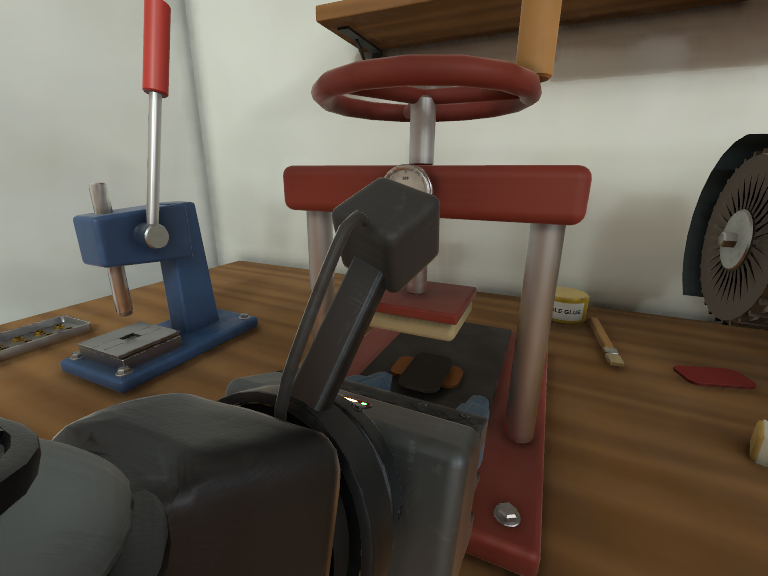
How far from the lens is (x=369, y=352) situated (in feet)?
1.400

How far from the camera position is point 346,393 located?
147 mm

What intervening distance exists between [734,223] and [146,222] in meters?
0.609

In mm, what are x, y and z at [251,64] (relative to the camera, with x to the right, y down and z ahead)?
(-289, -487, 796)

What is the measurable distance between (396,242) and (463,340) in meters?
0.371

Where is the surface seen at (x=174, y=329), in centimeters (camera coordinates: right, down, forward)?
(-28.0, 5.6, 48.9)

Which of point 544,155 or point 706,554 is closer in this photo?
point 706,554

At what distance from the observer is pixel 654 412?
0.355 m

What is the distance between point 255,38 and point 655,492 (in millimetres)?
970

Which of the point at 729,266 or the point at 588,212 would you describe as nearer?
the point at 729,266

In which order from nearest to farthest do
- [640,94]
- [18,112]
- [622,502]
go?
1. [622,502]
2. [640,94]
3. [18,112]

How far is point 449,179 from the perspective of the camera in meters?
0.237

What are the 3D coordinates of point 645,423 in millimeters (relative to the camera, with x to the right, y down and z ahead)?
(243, 126, 339)

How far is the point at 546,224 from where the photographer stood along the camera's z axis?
234 millimetres

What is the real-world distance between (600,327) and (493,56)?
1.536ft

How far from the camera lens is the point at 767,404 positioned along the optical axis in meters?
0.369

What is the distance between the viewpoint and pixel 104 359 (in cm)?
39.8

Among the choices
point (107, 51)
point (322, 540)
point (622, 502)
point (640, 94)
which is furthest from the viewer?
point (107, 51)

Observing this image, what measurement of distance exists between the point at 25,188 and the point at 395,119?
682mm

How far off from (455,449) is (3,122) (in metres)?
0.843

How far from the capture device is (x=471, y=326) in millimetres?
488

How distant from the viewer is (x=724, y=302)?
0.368m

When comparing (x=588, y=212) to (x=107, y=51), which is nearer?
(x=588, y=212)
